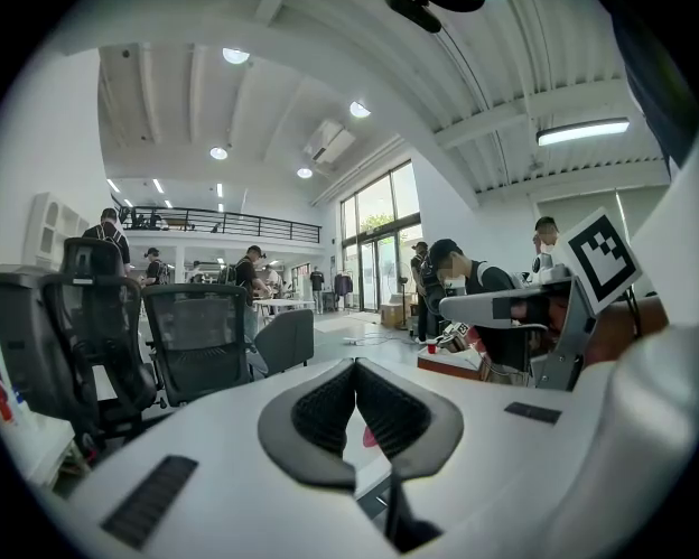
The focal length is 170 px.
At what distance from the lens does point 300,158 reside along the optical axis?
4768mm

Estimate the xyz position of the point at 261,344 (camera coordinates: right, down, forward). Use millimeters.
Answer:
(-517, 383, 894)

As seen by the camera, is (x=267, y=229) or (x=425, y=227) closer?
(x=425, y=227)

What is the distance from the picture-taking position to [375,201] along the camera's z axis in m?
4.98

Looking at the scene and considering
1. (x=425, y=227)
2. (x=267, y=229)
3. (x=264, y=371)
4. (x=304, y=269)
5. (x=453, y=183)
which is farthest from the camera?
(x=304, y=269)

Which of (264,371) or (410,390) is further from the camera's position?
(264,371)

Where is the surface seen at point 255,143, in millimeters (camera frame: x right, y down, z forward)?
(-2830, -4104, 3908)

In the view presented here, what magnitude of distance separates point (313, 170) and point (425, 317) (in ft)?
19.27

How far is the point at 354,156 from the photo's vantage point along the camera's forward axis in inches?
179.38

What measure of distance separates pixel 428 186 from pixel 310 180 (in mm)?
4621

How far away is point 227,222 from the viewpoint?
4.69m

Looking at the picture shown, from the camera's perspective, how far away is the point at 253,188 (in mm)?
4915

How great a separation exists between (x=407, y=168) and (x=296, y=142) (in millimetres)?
3347

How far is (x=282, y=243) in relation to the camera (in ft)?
19.00

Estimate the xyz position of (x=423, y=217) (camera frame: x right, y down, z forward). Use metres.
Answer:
(1.642, -1.362, 3.430)

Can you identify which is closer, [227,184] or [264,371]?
[264,371]

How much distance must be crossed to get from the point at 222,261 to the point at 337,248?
3.93 m

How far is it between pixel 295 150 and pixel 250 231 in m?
3.01

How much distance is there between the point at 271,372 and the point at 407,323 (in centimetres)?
275.2

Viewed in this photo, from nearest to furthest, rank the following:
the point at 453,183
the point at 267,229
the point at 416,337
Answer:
the point at 453,183
the point at 416,337
the point at 267,229

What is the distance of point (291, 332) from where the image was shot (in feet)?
3.30

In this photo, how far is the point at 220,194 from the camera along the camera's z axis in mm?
4332

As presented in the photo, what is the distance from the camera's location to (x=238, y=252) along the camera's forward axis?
4880 mm
